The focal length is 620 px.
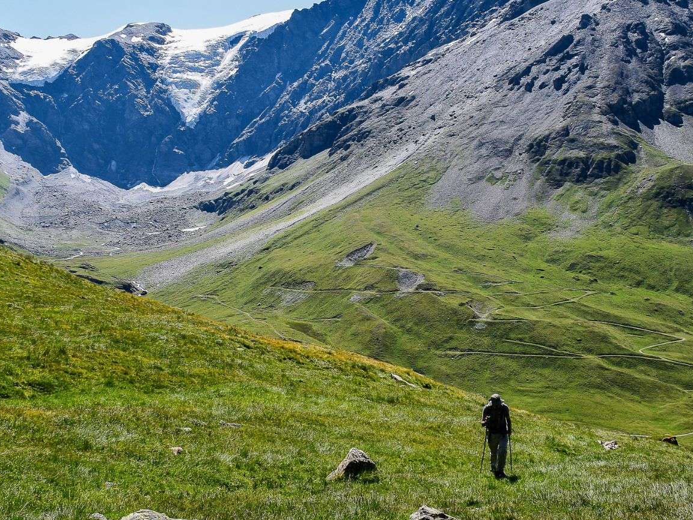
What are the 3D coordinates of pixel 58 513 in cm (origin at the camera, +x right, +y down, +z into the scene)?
(-622, 545, 1337)

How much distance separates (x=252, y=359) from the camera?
39792mm

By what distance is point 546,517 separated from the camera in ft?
49.6

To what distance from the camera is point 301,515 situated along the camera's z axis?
14950 millimetres

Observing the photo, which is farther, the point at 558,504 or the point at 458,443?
the point at 458,443

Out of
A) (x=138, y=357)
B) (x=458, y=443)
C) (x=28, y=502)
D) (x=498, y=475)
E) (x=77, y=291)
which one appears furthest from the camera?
(x=77, y=291)

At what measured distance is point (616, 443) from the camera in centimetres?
3268

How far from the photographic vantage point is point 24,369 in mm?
27518

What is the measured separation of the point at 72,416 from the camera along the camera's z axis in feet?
73.8

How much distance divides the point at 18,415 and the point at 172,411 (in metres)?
5.88

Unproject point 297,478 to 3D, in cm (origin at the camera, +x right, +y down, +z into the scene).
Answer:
(-154, 690, 1963)

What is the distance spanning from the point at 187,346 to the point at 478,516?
1044 inches

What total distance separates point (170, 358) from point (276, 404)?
8175mm

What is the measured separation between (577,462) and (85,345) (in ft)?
81.8

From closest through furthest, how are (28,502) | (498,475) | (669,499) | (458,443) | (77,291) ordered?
(28,502) → (669,499) → (498,475) → (458,443) → (77,291)

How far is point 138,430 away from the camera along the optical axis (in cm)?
2208

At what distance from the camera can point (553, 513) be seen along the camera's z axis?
15707 mm

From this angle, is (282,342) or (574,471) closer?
(574,471)

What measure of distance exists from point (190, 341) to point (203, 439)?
18.1 metres

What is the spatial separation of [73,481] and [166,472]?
118 inches

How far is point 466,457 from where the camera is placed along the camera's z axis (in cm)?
2534

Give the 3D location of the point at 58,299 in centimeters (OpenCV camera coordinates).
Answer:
(-2056, 280, 4429)
